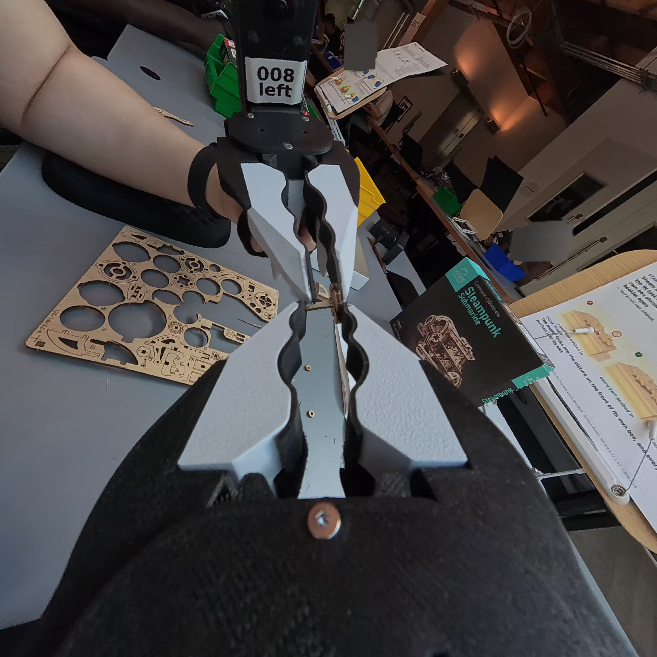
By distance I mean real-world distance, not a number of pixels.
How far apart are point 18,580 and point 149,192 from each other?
321 mm

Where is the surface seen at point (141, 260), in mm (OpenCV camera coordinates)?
(-194, -71, 286)

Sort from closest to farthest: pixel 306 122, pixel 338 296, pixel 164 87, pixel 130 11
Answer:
1. pixel 338 296
2. pixel 306 122
3. pixel 164 87
4. pixel 130 11

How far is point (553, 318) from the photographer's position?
0.415 m

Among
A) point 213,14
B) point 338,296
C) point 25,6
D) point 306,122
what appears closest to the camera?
point 338,296

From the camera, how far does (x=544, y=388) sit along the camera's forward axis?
0.376 meters

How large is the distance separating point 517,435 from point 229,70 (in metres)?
1.508

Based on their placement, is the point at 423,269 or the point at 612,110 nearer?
the point at 423,269

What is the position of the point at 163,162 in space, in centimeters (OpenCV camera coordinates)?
(-16.6, -16.7, 27.7)

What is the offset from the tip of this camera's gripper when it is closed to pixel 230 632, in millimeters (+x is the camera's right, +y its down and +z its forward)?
(-12, 56, -115)

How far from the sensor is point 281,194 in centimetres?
16.3

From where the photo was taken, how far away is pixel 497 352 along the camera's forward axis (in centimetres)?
35.6

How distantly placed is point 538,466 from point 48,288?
1480mm

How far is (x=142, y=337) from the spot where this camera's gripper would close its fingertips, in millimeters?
183

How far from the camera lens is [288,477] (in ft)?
0.786

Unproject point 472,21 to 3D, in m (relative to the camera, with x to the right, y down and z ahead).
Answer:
(2.438, -5.209, 4.670)

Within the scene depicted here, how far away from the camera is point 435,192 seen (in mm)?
2397

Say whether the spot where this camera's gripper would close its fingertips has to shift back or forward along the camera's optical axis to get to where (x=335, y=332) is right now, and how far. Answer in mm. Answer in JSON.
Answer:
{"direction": "forward", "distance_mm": 252}

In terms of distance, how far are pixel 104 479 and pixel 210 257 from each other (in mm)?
252

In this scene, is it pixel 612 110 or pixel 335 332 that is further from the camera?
pixel 612 110

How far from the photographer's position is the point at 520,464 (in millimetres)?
63

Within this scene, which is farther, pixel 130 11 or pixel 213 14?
pixel 213 14

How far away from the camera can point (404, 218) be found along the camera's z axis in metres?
3.285

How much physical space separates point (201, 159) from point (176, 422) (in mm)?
290

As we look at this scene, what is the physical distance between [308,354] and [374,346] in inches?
9.89

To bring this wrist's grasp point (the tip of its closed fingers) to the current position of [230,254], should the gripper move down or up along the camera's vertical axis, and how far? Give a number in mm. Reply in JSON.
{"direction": "up", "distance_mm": 87}

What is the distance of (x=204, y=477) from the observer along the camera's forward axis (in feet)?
0.200
